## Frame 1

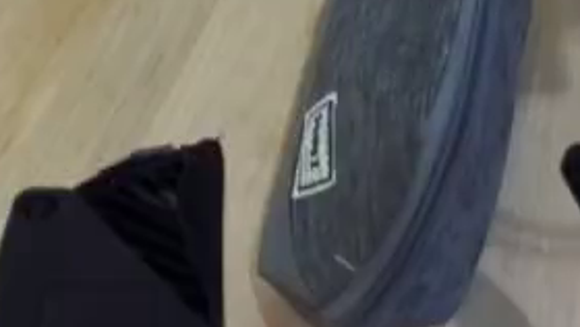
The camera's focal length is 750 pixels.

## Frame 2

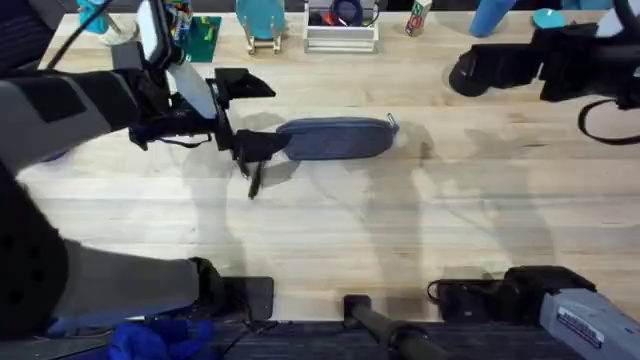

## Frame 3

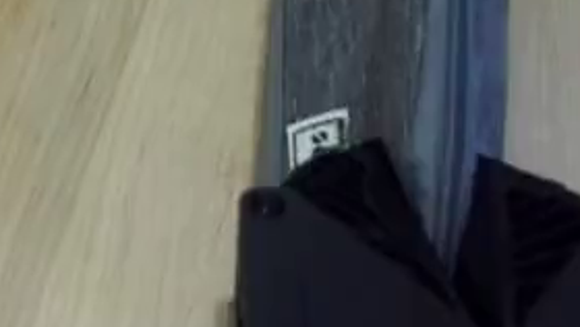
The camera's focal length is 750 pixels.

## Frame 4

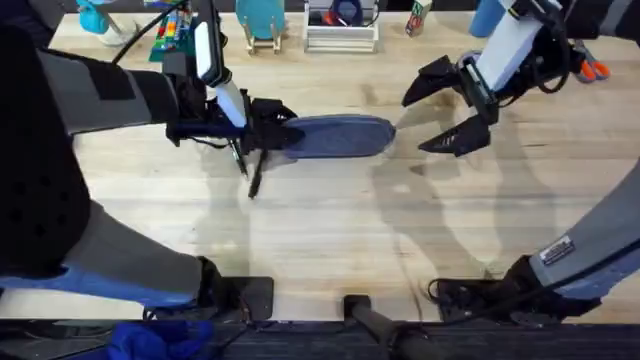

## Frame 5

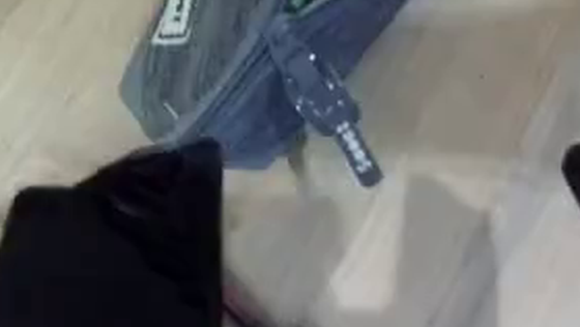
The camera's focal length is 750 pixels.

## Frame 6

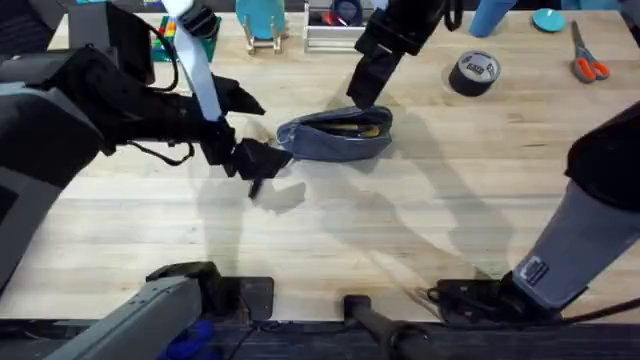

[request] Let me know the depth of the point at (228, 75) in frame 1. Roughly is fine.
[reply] Maybe 337 mm.
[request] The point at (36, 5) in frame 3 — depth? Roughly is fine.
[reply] The point at (36, 5) in frame 3 sits about 293 mm away.
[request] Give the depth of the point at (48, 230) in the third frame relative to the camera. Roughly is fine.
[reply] Roughly 251 mm from the viewpoint.
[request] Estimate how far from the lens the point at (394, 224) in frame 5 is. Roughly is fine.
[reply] The depth is 344 mm.
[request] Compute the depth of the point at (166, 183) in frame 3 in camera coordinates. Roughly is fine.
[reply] The depth is 262 mm.
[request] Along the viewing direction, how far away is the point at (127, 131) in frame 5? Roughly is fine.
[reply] 328 mm, roughly.
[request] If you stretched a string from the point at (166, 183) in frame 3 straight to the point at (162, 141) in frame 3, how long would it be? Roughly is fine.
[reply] About 16 mm, straight-line.
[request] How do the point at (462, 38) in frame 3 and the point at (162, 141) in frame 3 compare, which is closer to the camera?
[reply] It's the point at (462, 38) in frame 3.
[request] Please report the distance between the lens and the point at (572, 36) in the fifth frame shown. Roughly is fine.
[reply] About 373 mm.
